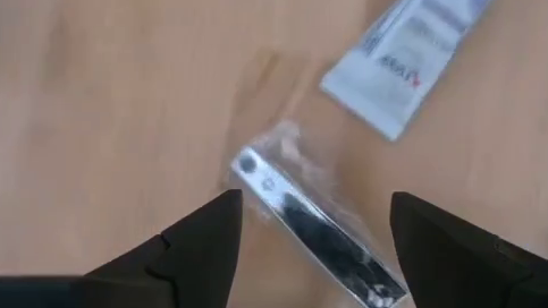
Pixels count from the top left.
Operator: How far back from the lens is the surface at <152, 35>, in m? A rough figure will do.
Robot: Roughly 0.16 meters from the viewpoint.
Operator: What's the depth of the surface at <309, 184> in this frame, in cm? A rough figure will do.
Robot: I'd say 15 centimeters.
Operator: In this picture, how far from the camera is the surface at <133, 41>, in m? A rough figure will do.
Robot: It's roughly 0.16 meters from the lens.
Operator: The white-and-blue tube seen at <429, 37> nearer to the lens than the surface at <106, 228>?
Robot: Yes.
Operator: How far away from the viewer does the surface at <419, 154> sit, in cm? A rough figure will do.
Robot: I'd estimate 14 centimeters.
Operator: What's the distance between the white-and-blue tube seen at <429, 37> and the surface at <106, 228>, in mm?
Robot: It comes to 151 millimeters.
